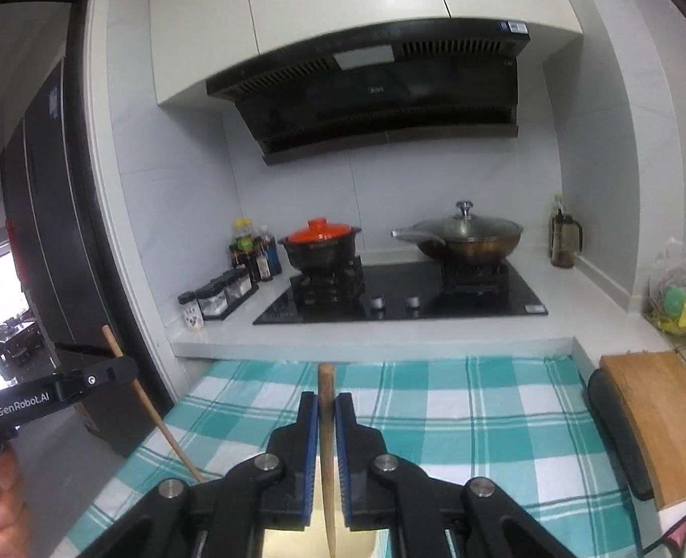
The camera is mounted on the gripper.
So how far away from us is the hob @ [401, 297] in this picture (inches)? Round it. Around 32in.
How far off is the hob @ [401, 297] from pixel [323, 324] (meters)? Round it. That's roughly 0.22m.
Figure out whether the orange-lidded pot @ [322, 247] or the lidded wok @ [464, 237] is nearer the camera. Going with the lidded wok.
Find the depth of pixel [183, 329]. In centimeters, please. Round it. Approximately 84cm.
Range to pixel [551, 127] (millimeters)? Pixel [551, 127] sits about 832mm away.
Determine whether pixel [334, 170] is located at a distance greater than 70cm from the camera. Yes
